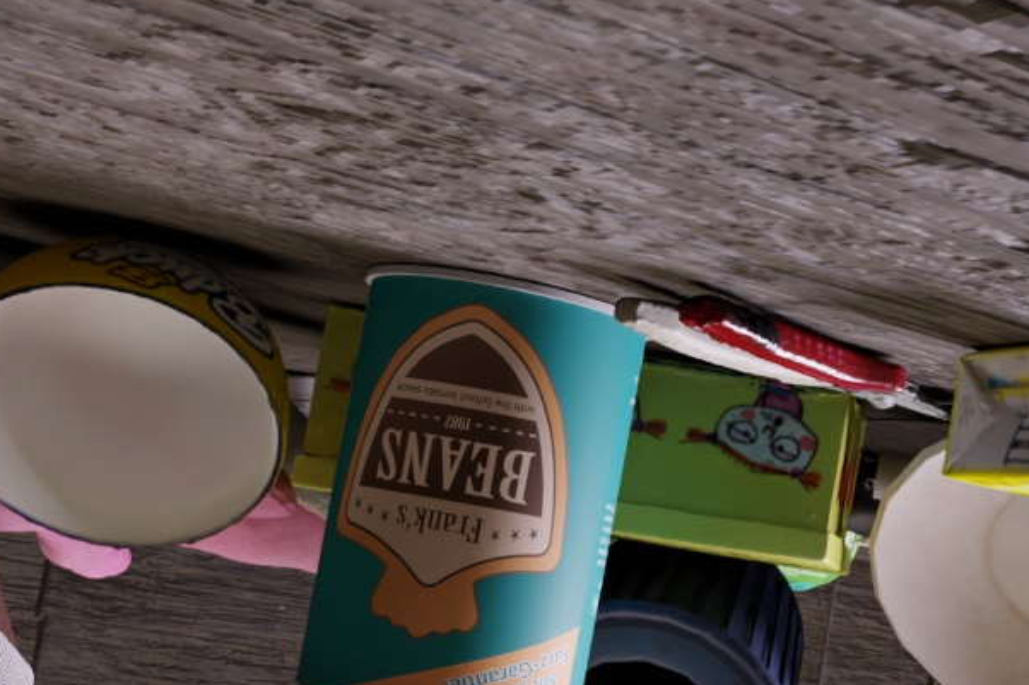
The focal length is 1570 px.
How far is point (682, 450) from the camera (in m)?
0.62
